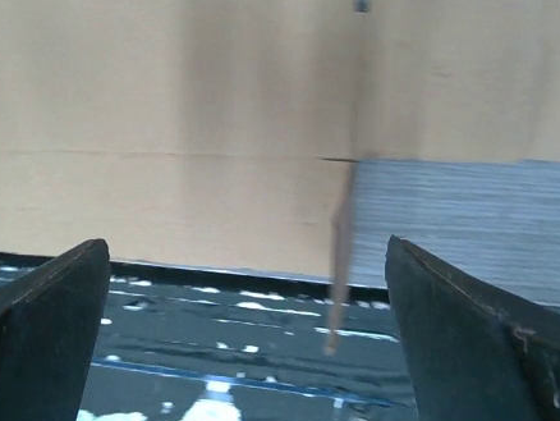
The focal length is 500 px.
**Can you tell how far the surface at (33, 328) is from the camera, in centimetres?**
9.8 centimetres

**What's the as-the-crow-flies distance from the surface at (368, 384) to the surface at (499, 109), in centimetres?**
15.5 centimetres

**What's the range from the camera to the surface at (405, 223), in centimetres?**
22.9 centimetres

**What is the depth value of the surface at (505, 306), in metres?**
0.095 metres

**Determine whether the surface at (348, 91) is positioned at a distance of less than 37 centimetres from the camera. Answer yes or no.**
Yes

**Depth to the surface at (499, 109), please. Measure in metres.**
0.202 metres

